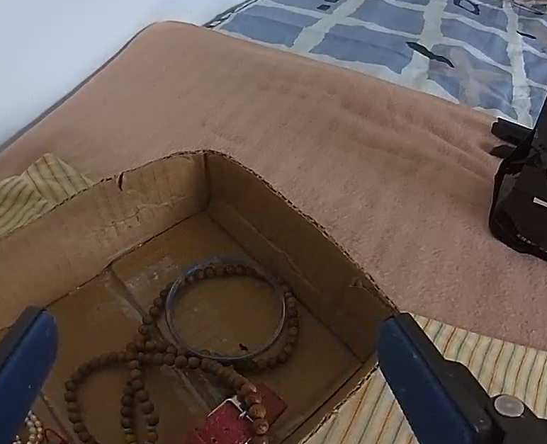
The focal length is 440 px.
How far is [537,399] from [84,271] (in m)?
0.309

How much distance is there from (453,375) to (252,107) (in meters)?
0.360

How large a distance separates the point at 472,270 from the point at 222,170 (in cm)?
19.9

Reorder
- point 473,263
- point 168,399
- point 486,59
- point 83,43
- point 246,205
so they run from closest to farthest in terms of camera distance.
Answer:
1. point 168,399
2. point 246,205
3. point 473,263
4. point 83,43
5. point 486,59

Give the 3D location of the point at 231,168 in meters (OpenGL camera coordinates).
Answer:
(-0.025, 0.033, -0.262)

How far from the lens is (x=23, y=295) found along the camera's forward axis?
232 mm

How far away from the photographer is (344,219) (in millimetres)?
328

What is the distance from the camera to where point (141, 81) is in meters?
0.428

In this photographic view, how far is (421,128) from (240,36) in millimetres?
282

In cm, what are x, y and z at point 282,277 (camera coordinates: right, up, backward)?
(0.6, -3.4, -27.1)

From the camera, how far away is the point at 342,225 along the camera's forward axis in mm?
324

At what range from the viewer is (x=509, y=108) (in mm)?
481

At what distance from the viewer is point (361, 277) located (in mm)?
217

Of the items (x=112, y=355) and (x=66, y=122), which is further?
(x=66, y=122)

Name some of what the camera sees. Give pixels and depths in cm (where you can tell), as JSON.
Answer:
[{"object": "brown bead necklace", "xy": [132, 406]}, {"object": "red watch strap", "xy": [224, 435], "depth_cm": 16.3}, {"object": "blue bangle", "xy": [171, 306]}, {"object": "open cardboard box", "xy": [167, 185], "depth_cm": 27.1}, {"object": "brown blanket", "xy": [280, 122], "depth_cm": 40.0}]

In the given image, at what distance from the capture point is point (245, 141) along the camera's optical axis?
14.99 inches

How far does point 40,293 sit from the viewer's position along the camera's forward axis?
0.789 ft

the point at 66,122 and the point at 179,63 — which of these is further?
the point at 179,63
